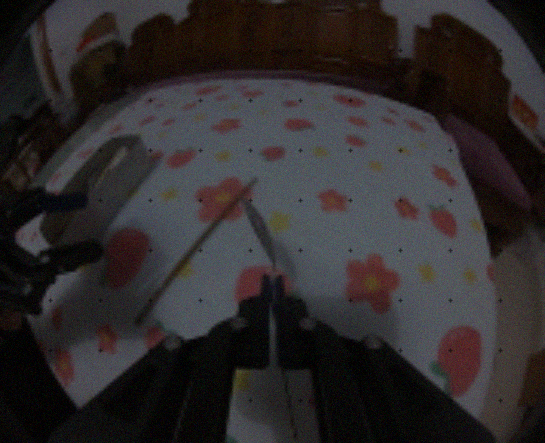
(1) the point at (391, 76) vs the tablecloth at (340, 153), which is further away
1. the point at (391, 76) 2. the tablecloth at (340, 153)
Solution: 1
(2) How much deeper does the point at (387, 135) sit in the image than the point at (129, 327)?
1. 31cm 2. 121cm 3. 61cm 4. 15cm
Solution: 4
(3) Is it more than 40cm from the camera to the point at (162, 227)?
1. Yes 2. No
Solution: 2
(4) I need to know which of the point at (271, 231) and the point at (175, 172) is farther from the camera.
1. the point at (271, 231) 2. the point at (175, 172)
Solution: 2
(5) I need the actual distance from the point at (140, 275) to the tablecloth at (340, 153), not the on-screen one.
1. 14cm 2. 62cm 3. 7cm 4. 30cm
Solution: 4
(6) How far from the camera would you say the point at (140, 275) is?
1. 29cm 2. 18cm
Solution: 2
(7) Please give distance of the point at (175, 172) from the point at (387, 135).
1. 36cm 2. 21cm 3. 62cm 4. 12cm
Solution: 1
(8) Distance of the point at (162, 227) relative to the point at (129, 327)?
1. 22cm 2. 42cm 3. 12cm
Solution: 3
